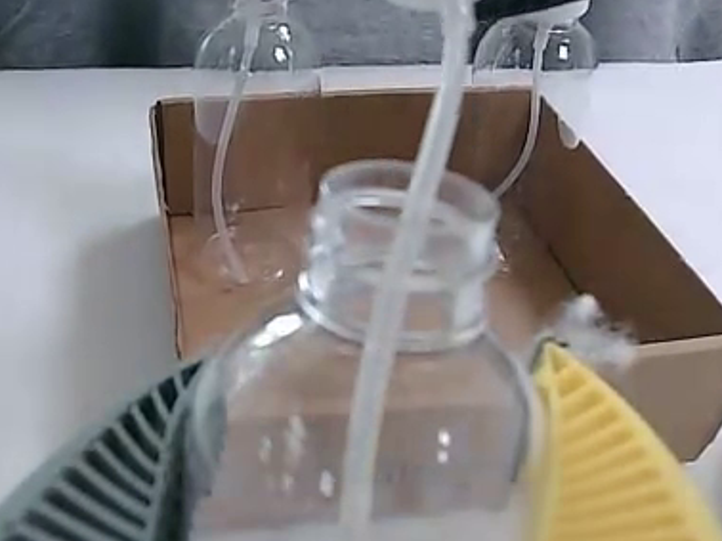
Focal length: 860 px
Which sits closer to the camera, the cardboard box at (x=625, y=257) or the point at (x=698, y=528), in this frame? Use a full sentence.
In the comparison between the cardboard box at (x=625, y=257) and the point at (x=698, y=528), the closer to the camera is the point at (x=698, y=528).

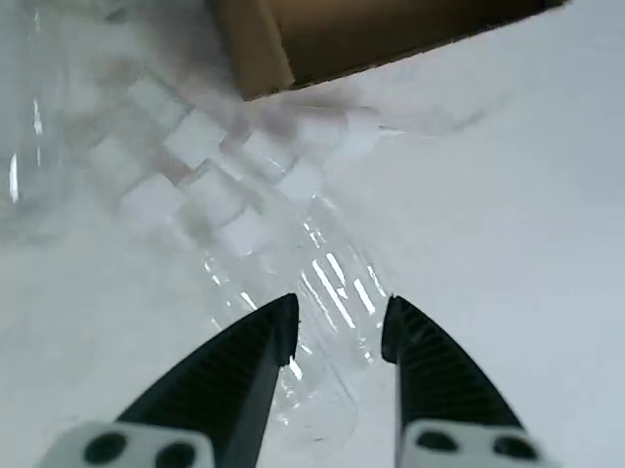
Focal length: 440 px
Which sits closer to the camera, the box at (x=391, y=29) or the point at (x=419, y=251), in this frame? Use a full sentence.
In the comparison between the box at (x=391, y=29) and the point at (x=419, y=251), the closer to the camera is the box at (x=391, y=29).

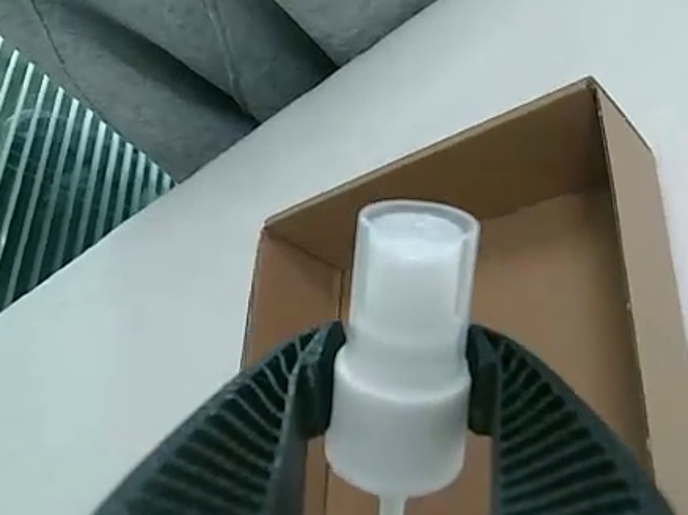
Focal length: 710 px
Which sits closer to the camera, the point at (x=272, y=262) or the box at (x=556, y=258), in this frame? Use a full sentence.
In the comparison between the point at (x=272, y=262) and the box at (x=556, y=258), the closer to the camera is the box at (x=556, y=258).

